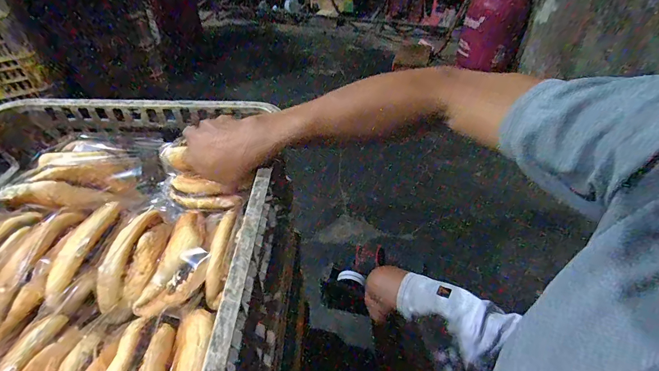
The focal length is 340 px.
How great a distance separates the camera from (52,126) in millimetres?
493

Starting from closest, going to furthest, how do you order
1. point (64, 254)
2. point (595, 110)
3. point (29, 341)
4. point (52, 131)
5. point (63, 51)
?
point (595, 110) < point (29, 341) < point (64, 254) < point (63, 51) < point (52, 131)

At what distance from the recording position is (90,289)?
34.7 centimetres

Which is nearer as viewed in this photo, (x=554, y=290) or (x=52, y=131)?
(x=554, y=290)

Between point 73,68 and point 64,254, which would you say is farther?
point 73,68

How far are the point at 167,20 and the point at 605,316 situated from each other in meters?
0.514

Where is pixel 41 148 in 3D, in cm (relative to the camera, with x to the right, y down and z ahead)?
(-41.2, -5.3, 48.4)

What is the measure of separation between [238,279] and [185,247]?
0.129 m

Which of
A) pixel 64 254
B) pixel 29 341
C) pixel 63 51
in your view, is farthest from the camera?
pixel 63 51

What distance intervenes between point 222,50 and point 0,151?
1.085 feet

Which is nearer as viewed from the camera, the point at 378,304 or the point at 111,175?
the point at 111,175

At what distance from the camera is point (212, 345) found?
0.236 meters

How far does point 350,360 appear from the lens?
0.543m

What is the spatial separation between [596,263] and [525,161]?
0.093m

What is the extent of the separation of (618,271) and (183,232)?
0.390 metres

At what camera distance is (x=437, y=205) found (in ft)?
1.180

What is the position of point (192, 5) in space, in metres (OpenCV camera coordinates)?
(-0.158, -0.206, 0.389)

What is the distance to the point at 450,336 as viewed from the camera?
1.956 ft

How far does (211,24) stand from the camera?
40.1 cm

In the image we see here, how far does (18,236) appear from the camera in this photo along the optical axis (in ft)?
1.227

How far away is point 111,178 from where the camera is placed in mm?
460

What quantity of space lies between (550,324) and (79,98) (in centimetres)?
62.6

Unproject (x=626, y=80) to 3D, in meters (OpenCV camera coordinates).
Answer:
(0.207, -0.074, 0.236)
